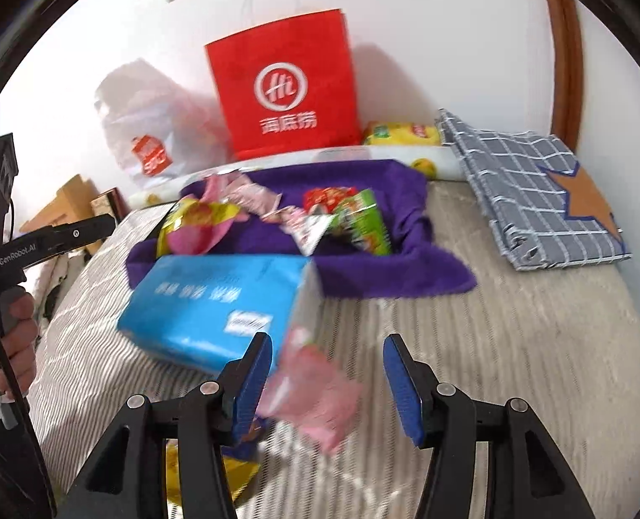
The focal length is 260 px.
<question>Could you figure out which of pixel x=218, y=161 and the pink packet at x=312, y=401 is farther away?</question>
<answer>Pixel x=218, y=161.</answer>
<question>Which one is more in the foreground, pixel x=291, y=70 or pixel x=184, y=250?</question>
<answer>Pixel x=184, y=250.</answer>
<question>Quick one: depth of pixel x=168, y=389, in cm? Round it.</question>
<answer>17 centimeters.</answer>
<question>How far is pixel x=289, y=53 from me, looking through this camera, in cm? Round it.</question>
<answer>29 centimeters.</answer>
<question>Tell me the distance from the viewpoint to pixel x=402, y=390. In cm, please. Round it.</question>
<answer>8 centimeters.</answer>
